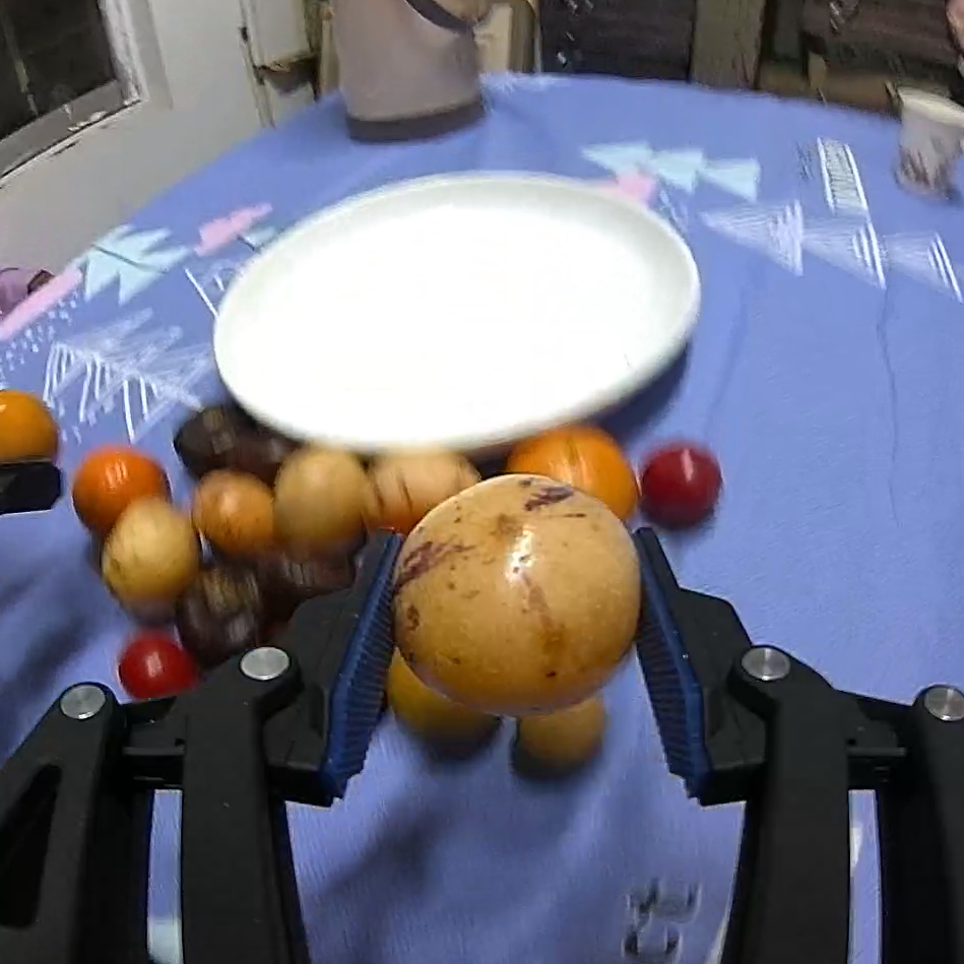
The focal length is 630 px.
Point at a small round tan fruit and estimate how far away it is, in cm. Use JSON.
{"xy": [519, 577], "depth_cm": 9.0}
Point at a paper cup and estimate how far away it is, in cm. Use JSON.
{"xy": [937, 123], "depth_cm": 41.0}
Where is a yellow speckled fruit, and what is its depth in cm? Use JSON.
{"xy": [418, 706], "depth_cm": 16.3}
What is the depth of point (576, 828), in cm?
15.0
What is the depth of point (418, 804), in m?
0.16
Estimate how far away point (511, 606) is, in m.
0.09
